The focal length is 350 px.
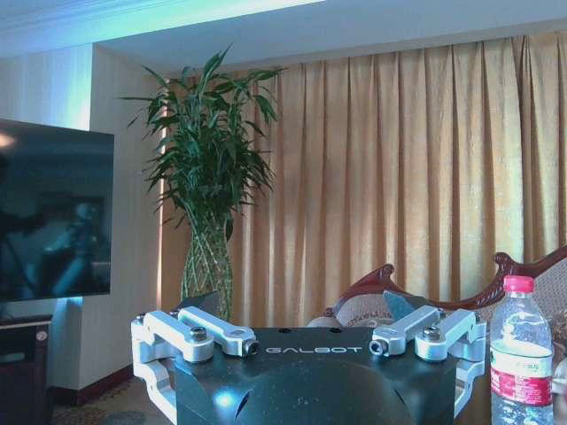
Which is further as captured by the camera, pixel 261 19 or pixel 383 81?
pixel 383 81

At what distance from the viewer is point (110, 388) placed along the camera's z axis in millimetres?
2333

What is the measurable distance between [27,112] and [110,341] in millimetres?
1668

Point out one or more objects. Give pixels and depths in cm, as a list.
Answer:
- bottle (522,363): 41.3 cm

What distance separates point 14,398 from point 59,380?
0.509 m

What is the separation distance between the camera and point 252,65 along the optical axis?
2.623 meters

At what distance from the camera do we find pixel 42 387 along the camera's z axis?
5.690 feet

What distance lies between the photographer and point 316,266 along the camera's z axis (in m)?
2.580

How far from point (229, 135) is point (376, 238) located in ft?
4.009

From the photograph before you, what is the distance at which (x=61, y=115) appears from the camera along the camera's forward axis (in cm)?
227.8

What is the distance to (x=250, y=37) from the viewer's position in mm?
2184

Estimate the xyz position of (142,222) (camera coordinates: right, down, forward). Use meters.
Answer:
(-1.096, 0.041, 2.678)

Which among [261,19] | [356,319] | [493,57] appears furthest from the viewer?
[493,57]

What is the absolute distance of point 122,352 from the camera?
2.470 m

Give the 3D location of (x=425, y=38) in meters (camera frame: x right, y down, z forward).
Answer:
(0.909, -1.154, 2.230)

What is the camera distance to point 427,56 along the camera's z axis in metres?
2.404

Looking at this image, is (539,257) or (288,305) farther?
(288,305)

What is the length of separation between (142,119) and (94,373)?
1818 mm
